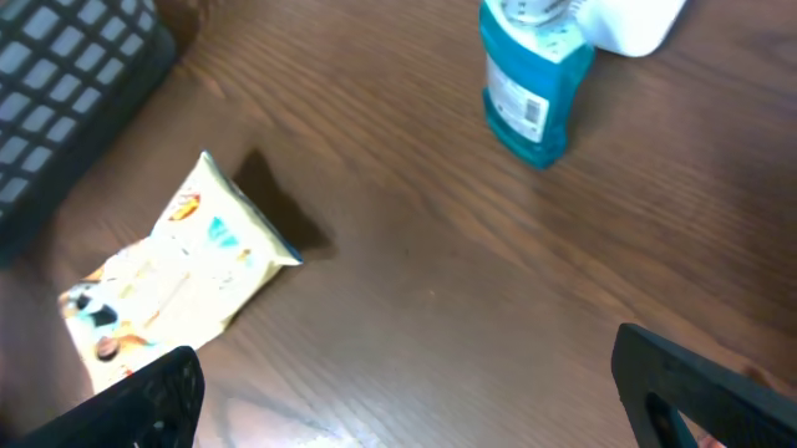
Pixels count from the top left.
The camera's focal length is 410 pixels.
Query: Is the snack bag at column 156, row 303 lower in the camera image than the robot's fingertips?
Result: No.
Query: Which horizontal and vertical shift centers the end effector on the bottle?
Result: Shift it 7.2 cm right and 6.4 cm up.
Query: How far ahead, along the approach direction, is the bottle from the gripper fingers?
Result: 14.5 cm ahead.
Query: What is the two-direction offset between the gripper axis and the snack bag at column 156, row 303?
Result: Move the gripper 19.3 cm left and 12.1 cm down.
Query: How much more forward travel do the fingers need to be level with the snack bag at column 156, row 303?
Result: 19.3 cm along the approach axis.
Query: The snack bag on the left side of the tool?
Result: Yes.
